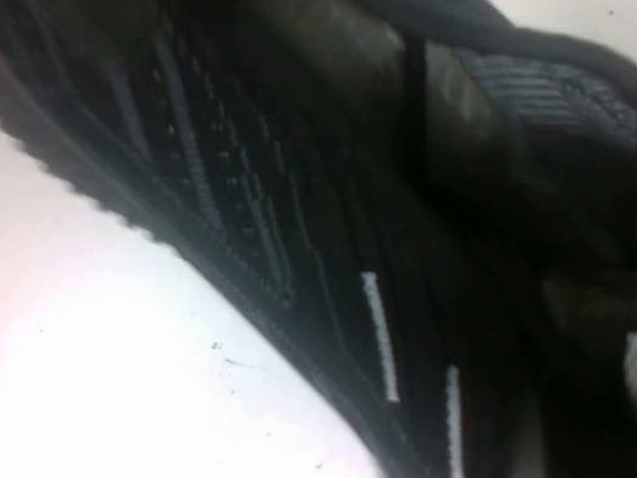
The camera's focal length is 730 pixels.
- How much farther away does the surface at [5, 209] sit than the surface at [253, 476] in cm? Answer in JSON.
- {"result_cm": 5.3}
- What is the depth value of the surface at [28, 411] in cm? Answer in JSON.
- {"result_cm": 37.1}
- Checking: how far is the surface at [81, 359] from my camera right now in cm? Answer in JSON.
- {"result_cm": 37.7}
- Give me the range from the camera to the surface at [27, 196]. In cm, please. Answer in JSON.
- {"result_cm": 40.6}
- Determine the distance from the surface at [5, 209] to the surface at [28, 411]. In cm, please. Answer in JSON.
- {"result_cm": 11.3}
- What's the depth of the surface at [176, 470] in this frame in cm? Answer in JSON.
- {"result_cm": 35.6}
